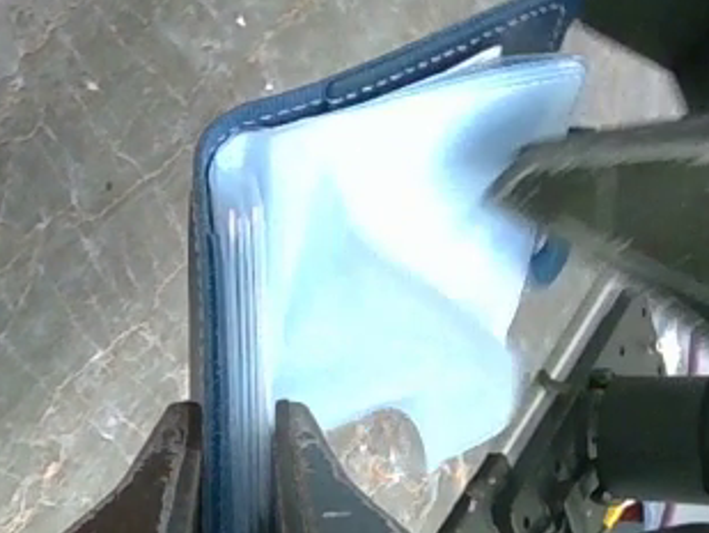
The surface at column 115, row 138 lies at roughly 28.5 cm from the camera.
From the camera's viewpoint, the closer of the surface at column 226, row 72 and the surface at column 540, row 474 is the surface at column 226, row 72.
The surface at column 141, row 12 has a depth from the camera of 29.7 cm.
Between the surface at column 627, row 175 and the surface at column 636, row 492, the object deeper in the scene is the surface at column 636, row 492.
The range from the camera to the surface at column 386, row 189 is 18.2 cm.
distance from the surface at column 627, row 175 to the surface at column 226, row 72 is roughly 18.4 cm
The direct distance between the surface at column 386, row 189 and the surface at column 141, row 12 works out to 14.8 cm.
